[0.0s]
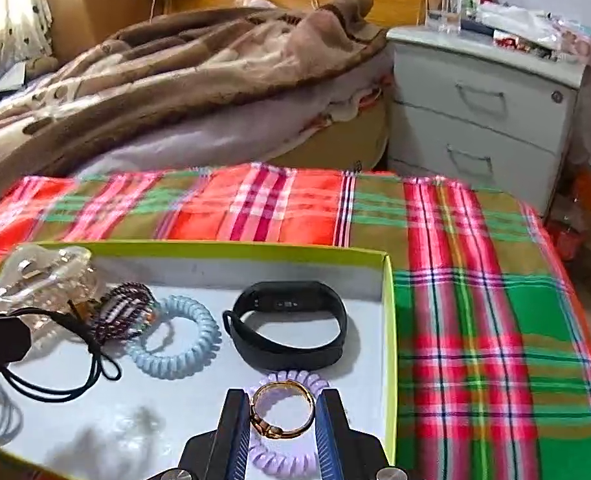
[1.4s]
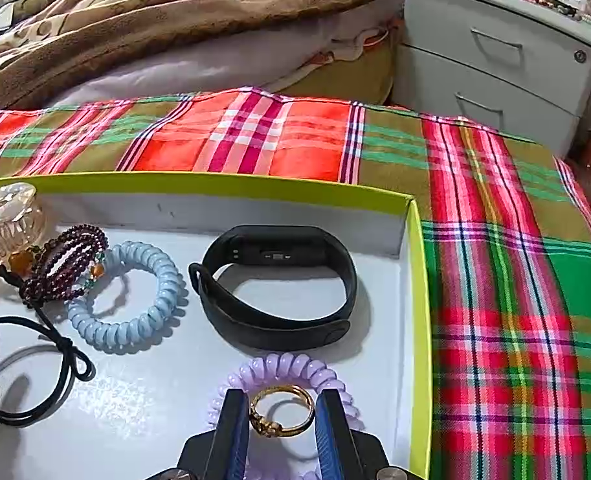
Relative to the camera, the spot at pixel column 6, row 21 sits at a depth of 1.533 m.
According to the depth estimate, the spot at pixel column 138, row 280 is 0.173 m from the camera.
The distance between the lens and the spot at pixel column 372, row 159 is 0.236 m.
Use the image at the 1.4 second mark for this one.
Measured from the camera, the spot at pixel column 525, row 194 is 0.225 m away.
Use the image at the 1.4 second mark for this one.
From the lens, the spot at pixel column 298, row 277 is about 0.173 m away.
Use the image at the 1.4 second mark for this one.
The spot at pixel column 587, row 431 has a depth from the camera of 0.118 m.
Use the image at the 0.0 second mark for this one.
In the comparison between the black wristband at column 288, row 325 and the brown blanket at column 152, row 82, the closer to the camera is the black wristband.
